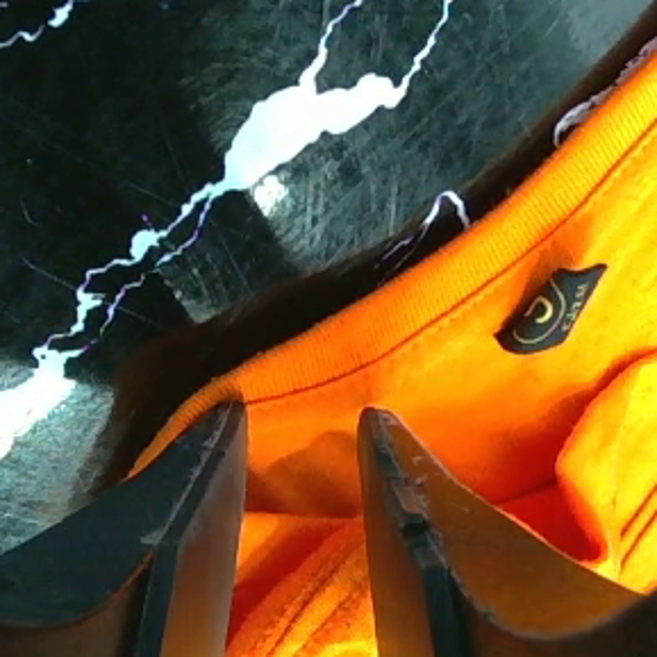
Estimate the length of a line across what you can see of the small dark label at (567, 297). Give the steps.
Physical size ≈ 2.1 cm
Edges: (516, 351), (598, 266)
Size in pixels = √((598 − 516)² + (351 − 266)²) = 118 px
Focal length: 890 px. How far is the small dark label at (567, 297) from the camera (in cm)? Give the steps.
Depth = focal length × physical size / size in pixels = 890 × 2.1 / 118 = 15.8 cm
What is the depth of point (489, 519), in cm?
9.5
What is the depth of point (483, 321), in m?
0.152
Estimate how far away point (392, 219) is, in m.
0.141
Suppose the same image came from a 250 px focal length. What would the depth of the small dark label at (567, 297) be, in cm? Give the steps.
Depth = focal length × physical size / size in pixels = 250 × 2.1 / 118 = 4.4 cm
